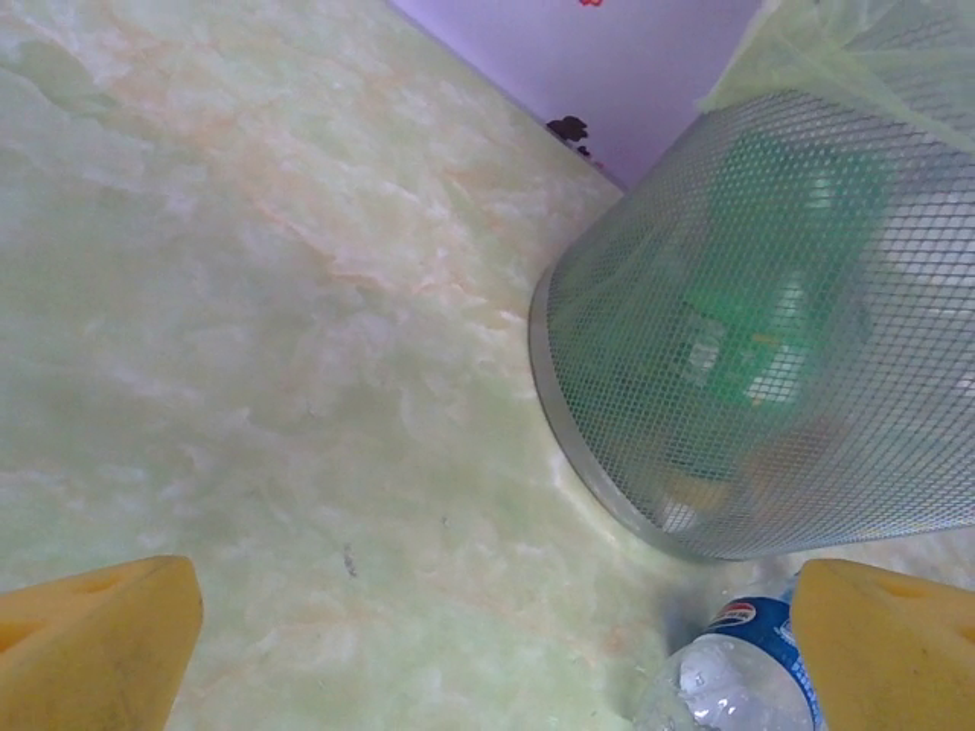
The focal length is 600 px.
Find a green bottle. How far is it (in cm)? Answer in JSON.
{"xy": [794, 209], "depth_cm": 20.0}
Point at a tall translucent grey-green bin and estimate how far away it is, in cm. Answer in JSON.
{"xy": [753, 341], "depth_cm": 22.2}
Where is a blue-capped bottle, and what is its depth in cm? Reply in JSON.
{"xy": [739, 678], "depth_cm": 24.6}
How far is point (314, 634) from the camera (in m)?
0.205
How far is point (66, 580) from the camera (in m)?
0.077
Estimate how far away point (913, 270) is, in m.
0.178
